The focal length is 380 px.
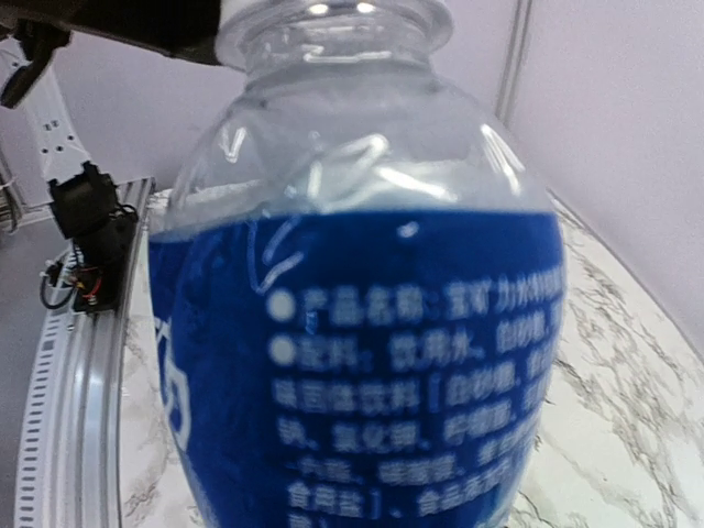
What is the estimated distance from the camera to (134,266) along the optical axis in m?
0.46

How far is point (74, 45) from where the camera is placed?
436 mm

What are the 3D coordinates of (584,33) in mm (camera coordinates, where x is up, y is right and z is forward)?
(392, 418, 480)

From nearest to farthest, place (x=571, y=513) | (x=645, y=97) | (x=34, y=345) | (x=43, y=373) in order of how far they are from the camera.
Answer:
(x=571, y=513) < (x=43, y=373) < (x=34, y=345) < (x=645, y=97)

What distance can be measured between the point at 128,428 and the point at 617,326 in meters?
0.58

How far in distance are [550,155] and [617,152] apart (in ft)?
0.55

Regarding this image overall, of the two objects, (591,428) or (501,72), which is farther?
(501,72)

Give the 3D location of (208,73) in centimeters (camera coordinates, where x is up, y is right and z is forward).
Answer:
(31.1, -22.2, 55.2)

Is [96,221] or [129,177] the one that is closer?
[96,221]

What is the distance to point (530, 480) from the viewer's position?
276 mm

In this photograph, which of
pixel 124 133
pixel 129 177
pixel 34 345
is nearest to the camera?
pixel 34 345

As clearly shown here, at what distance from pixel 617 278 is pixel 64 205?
749 millimetres

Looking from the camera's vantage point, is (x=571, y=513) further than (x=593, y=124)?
No

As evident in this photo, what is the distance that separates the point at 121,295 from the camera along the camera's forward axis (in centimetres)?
42.5

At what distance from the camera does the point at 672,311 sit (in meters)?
0.42

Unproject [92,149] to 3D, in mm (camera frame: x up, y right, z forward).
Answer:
(201, -449, 562)

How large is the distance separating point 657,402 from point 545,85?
1.936 feet

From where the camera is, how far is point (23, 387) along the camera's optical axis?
31.5 centimetres

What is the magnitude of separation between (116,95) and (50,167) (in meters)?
0.26

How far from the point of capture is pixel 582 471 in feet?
0.90

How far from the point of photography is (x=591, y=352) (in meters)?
0.38

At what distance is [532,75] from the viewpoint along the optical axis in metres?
0.64

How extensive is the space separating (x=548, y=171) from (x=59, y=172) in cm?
80.3
